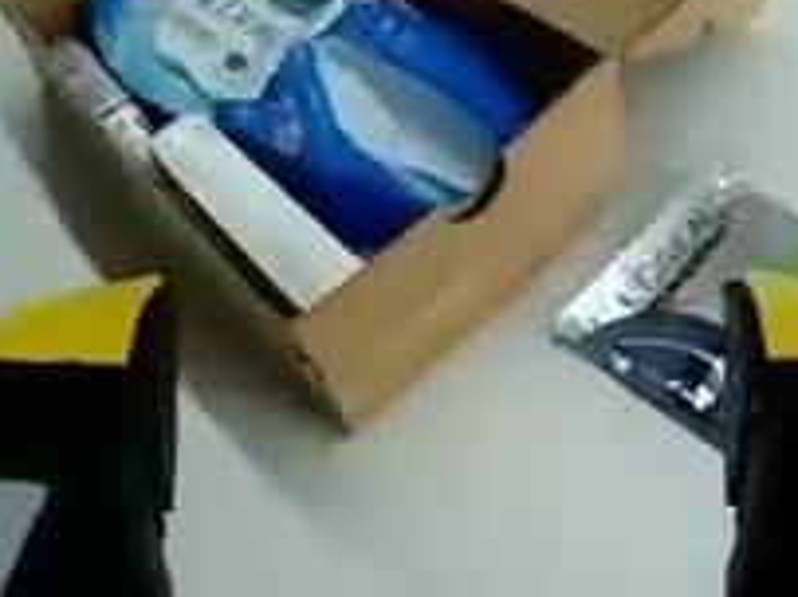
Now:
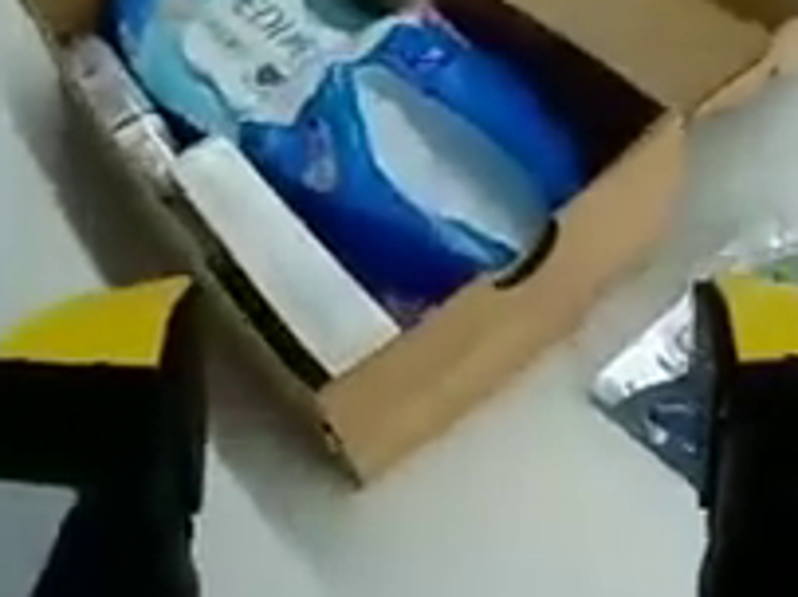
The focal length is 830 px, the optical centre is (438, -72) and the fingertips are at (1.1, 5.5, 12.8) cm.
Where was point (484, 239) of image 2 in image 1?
[441, 184]
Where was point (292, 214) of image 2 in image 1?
[264, 175]
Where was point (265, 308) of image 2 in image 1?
[242, 256]
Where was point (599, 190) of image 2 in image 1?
[542, 128]
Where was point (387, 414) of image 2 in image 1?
[364, 350]
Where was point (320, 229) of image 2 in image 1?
[290, 186]
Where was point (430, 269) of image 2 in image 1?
[392, 212]
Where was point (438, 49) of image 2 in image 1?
[390, 20]
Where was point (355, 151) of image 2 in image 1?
[318, 114]
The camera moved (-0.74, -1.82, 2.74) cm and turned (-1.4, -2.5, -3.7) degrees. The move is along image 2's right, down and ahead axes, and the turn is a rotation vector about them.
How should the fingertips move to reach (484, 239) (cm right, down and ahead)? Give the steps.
In image 1: (441, 184)
Lens distortion: too large to triangulate
Depth by eye: about 26.2 cm
Right of the camera: about 1.5 cm
Down from the camera: about 10.4 cm
Offset = (right, down, depth) - fingertips = (1.5, 10.4, 26.2) - (1.1, 5.5, 12.8) = (0.4, 4.9, 13.4) cm
Is that point where the fingertips would close? no
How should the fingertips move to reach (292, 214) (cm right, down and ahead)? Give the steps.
In image 1: (264, 175)
Lens distortion: noticeable, but triangulation still works here
Without the rotation = (264, 175) rotated by (1.4, 2.5, 3.7) degrees = (288, 141)
Parallax in y = 141 - 214 = -73 px
Pixels from centre = 141 - (-72) = 213 px
Depth = (focal length * move down - pixels from centre * move ahead) / parallax = (830 * (-1.82) - 213 * 2.74) / (-73) = (-1510.6 - 583.62) / (-73) = -2094.22 / (-73) = 28.7 cm
Right of the camera: about -5.3 cm
Down from the camera: about 10.4 cm
Offset = (right, down, depth) - fingertips = (-5.3, 10.4, 28.7) - (1.1, 5.5, 12.8) = (-6.4, 4.9, 15.9) cm
Is that point where the fingertips would close? no
